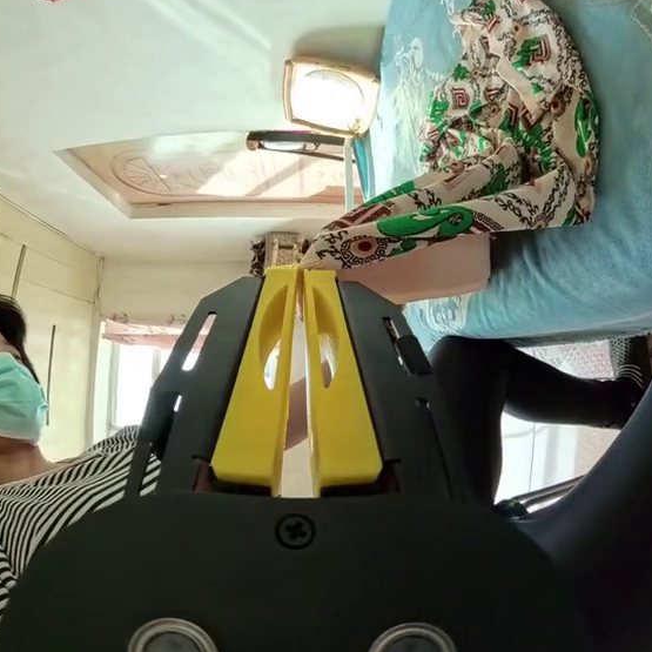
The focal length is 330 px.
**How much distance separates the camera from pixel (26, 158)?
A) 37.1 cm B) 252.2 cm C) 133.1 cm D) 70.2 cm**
C

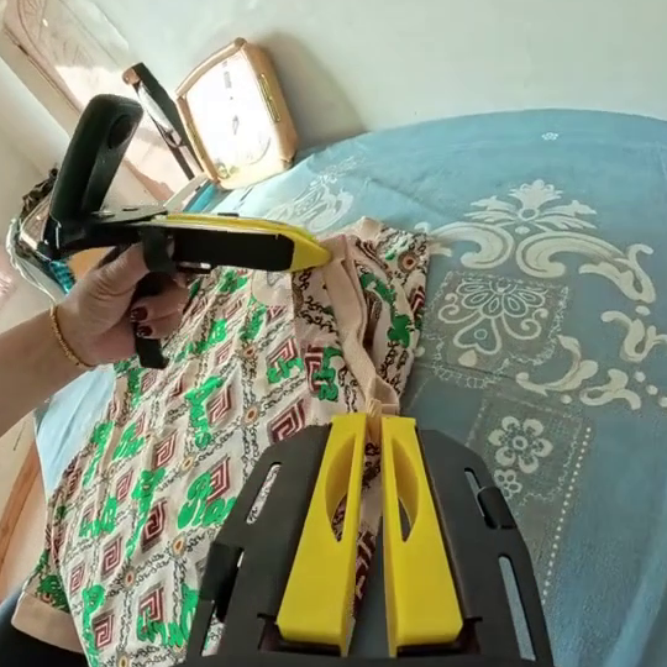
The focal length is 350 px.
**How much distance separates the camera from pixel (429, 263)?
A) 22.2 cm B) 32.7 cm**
B

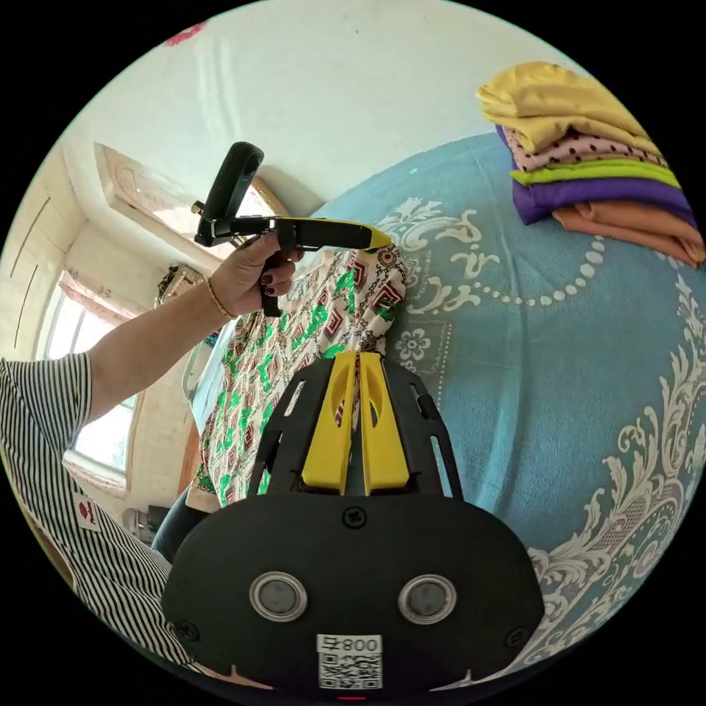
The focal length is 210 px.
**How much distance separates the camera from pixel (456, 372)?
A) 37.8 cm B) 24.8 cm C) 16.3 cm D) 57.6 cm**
C

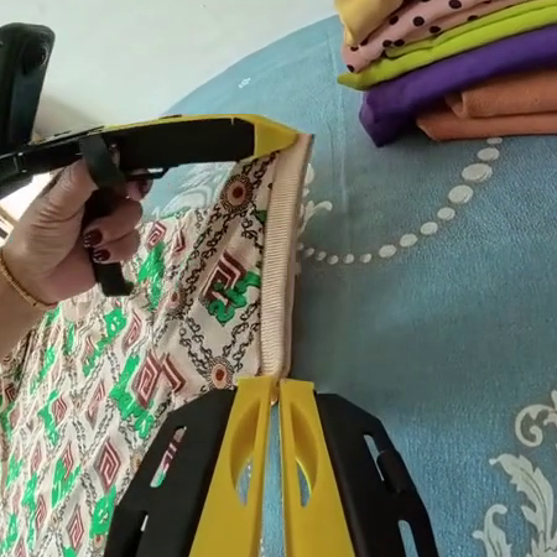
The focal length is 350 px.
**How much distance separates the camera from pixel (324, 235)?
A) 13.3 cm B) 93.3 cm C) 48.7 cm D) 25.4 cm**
D

